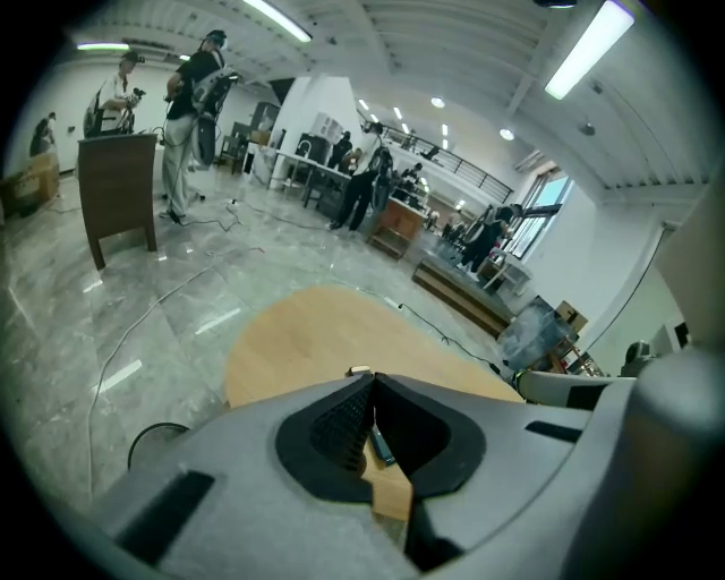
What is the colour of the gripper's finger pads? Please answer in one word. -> Black
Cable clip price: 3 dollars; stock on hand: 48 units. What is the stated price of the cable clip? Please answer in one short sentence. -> The stated price of the cable clip is 3 dollars.
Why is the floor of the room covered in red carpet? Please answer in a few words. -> It is not; the floor is shiny grey tile.
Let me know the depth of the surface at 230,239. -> 1.138 meters.
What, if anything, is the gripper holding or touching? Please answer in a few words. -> Nothing clearly visible in its grip.
